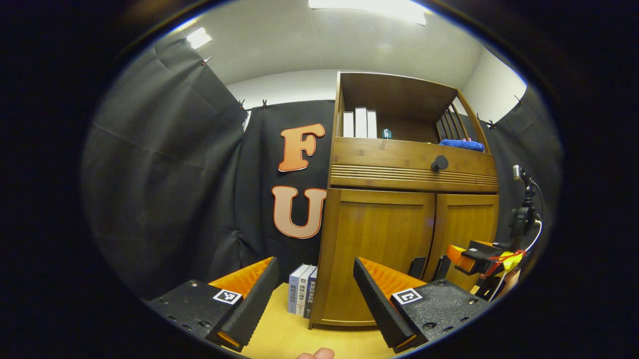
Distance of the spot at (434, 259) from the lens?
29.4 cm
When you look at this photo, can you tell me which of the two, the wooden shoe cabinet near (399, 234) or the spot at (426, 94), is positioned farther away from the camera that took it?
The spot at (426, 94)
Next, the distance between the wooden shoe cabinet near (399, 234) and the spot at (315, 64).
218.8 cm
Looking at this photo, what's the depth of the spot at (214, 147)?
72.1 cm
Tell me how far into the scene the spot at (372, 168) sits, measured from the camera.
37.9 cm
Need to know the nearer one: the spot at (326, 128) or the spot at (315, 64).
The spot at (326, 128)
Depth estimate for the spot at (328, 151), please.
83.9 cm
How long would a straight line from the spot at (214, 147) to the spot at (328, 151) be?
63.2 cm
